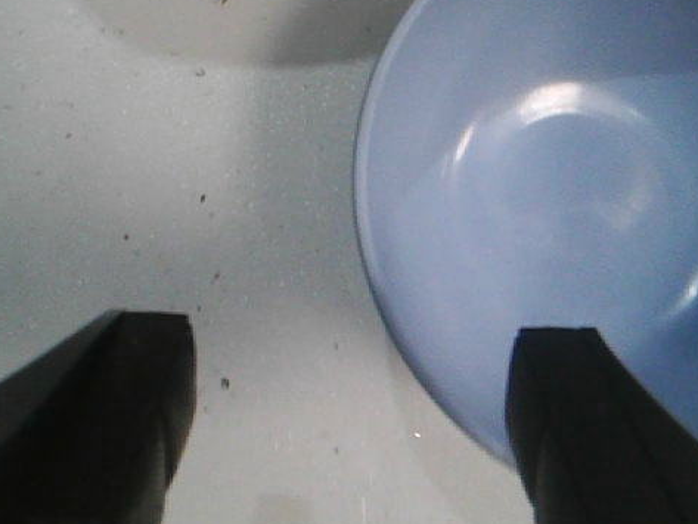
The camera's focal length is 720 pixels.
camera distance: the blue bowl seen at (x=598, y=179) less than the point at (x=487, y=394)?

no

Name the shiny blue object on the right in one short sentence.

It is a bowl.

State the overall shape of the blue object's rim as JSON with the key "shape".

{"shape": "round"}

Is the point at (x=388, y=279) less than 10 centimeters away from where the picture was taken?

no

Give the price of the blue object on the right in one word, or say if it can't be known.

Unknown

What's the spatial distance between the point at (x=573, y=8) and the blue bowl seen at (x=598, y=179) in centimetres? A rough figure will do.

5

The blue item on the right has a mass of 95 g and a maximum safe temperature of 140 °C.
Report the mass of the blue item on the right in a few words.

Its mass is 95 g.

